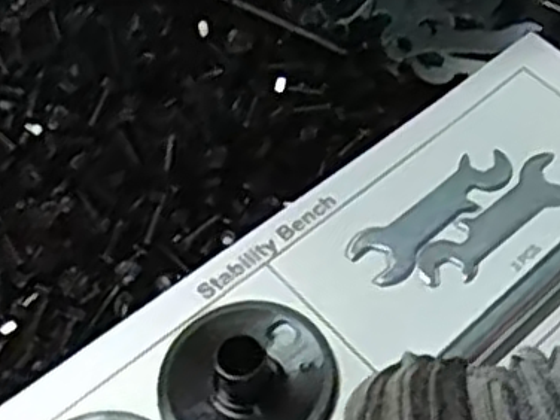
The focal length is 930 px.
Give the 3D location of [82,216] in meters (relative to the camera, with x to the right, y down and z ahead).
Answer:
(-0.087, 0.003, 0.441)

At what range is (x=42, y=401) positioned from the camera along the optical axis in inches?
15.97

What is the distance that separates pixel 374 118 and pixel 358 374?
0.475 feet

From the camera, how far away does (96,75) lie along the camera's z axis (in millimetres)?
455

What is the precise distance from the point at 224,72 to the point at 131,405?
0.166 meters

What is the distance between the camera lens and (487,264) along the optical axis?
1.376ft

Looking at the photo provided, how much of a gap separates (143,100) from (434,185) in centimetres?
14.4

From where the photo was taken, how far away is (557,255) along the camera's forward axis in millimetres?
418

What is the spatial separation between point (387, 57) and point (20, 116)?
8.14 inches

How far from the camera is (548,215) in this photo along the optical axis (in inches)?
16.90

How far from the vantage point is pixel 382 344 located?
1.317 feet

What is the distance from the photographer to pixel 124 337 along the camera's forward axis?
16.52 inches

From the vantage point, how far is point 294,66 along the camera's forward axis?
47.2 centimetres

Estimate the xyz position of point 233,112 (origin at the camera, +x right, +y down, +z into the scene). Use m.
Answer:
(-0.021, -0.046, 0.451)

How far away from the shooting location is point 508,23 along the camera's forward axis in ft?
1.779

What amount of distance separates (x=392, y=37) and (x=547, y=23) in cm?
9.4

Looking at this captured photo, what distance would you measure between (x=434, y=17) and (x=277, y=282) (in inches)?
8.62

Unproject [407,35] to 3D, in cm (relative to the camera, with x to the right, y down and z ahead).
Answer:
(7.6, -10.3, 53.9)
